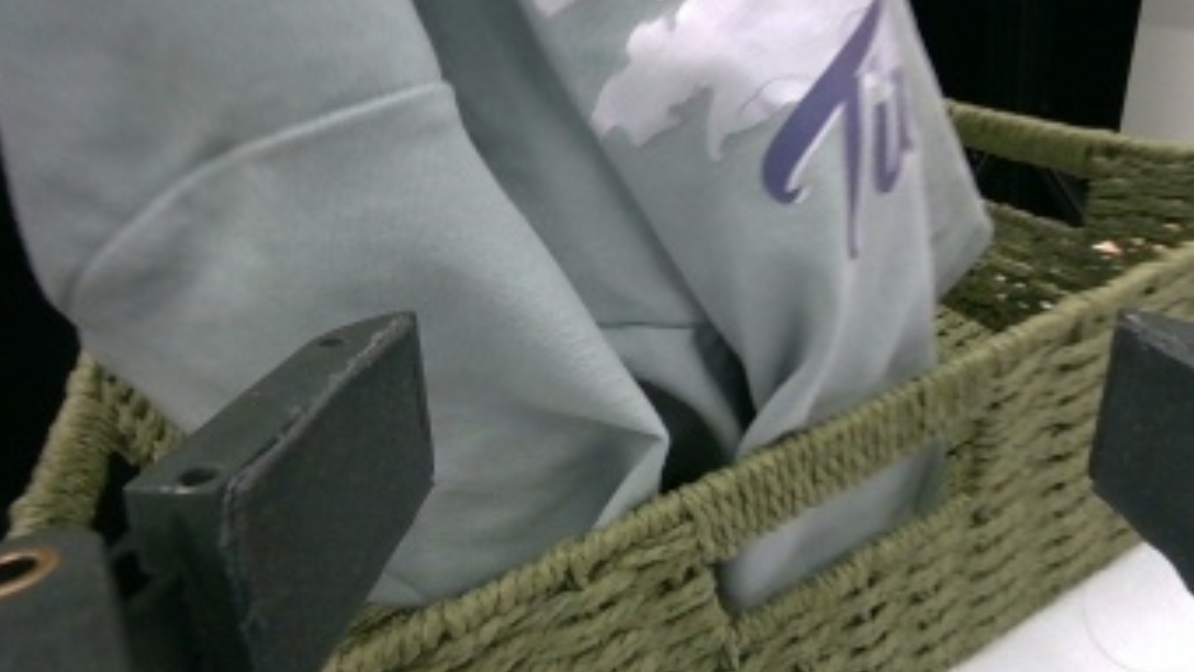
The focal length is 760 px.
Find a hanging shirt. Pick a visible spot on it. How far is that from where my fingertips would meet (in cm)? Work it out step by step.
Where the fingertips would meet: pixel (755, 356), depth ≈ 11.2 cm
Hanging shirt: pixel (484, 194), depth ≈ 14.3 cm
Forward = object depth − fingertip depth = 14.3 − 11.2 = 3.1 cm
Right of the fingertips ≈ -4.8 cm
Down from the fingertips ≈ -2.8 cm
Total distance = √(forward² + right² + down²) = √(3.1² + (-4.8)² + (-2.8)²) = 6.4 cm
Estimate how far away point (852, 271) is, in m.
0.164
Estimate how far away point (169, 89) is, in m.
0.124
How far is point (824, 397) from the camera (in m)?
0.175
